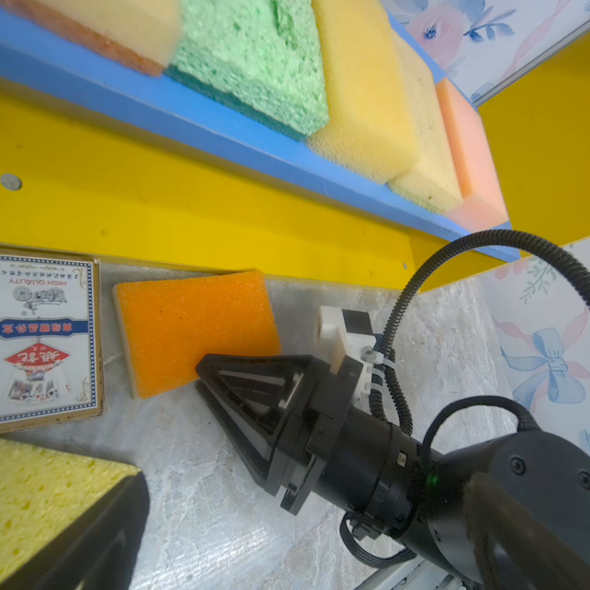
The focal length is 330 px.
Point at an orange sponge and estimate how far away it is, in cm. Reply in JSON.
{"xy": [187, 318], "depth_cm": 23.2}
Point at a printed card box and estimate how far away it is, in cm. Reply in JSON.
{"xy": [29, 379], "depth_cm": 17.0}
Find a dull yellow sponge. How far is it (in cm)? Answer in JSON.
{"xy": [367, 138], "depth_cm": 16.7}
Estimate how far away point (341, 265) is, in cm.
37.8
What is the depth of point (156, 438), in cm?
21.8
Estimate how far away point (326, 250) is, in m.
0.366
